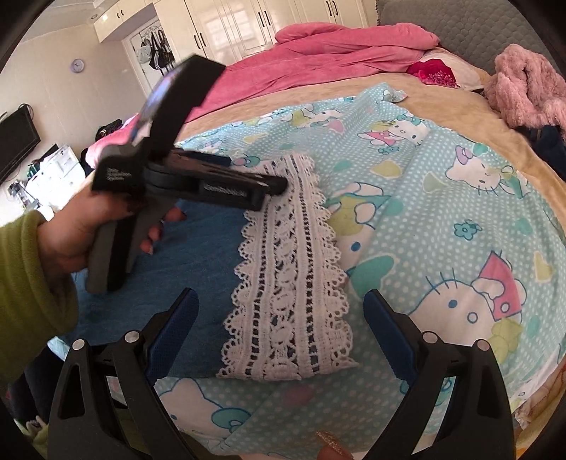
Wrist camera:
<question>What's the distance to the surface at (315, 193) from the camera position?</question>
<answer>around 16.7 cm</answer>
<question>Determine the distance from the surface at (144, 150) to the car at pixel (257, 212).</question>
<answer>No car in view, so I can't say.</answer>
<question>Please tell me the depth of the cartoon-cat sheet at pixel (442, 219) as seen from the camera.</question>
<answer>around 13.0 cm</answer>
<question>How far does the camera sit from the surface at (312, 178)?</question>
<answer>around 18.2 cm</answer>
